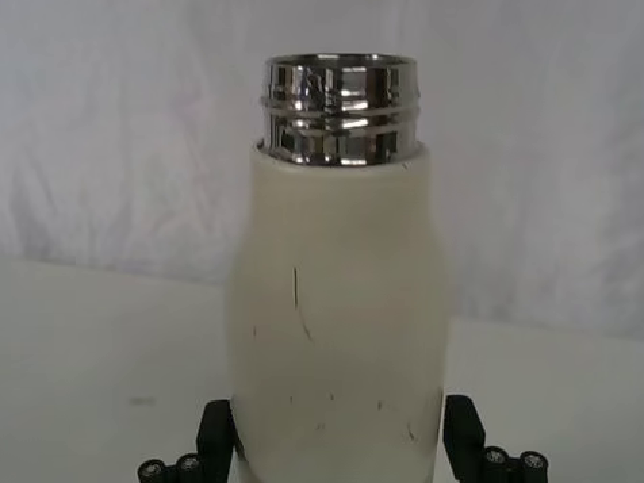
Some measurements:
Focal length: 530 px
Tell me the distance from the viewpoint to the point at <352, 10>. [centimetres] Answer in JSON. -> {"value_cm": 43.4}
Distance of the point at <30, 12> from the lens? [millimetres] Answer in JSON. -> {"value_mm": 526}
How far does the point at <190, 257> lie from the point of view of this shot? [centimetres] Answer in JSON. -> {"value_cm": 58.3}
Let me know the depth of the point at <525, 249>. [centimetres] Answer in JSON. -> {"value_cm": 46.7}
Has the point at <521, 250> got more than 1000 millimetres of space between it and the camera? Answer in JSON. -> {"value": false}
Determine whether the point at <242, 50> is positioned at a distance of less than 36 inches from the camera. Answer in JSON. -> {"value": true}
